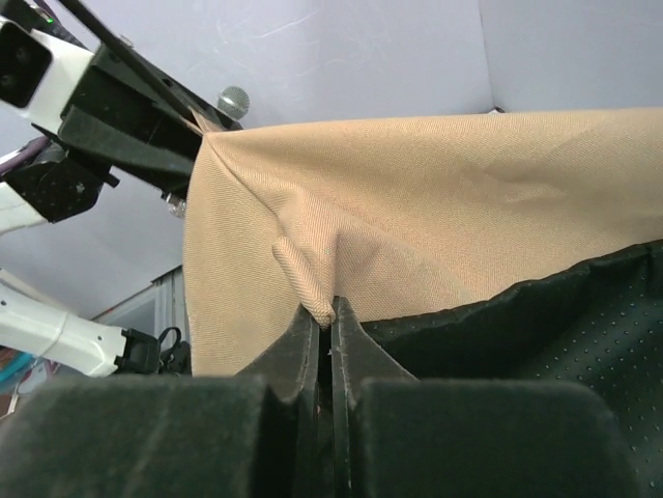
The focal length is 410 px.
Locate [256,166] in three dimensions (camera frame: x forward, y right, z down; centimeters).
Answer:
(19.7, -3.7, -4.2)

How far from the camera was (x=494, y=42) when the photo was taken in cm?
72.4

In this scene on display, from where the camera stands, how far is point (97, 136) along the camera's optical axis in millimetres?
246

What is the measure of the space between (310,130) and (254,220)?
0.053 metres

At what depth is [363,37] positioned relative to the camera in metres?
0.692

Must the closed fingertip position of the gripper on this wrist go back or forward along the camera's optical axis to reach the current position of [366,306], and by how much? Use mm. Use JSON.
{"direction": "forward", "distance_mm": 32}

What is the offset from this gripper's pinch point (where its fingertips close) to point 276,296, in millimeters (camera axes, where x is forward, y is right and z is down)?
(24, -22, -1)

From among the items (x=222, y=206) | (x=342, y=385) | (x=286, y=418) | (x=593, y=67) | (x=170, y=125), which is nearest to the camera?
(x=286, y=418)

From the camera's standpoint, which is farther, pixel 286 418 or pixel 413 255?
pixel 413 255

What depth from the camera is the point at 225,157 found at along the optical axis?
0.197 meters

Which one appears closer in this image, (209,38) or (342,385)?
(342,385)

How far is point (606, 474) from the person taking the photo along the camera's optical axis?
0.029 m

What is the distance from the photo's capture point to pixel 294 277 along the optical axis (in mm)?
132

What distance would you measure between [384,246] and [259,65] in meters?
0.596

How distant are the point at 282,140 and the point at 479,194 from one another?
106 mm

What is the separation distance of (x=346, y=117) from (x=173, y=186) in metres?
0.569

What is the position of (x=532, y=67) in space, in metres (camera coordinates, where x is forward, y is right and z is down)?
(0.663, 0.331, -0.305)

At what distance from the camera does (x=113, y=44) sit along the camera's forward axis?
241mm

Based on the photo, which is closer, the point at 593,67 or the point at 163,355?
the point at 593,67

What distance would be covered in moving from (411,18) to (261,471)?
0.793 meters

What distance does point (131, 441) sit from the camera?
31 mm

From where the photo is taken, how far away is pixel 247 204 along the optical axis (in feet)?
0.614

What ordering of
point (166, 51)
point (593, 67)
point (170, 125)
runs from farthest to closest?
1. point (166, 51)
2. point (593, 67)
3. point (170, 125)

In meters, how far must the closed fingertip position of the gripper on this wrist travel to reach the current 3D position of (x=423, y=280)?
0.067

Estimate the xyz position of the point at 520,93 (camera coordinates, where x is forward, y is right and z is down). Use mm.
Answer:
(734, 343, -290)

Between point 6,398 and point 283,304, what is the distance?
1.011 meters

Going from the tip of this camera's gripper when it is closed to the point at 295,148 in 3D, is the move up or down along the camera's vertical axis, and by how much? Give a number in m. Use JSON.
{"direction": "up", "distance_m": 0.070}
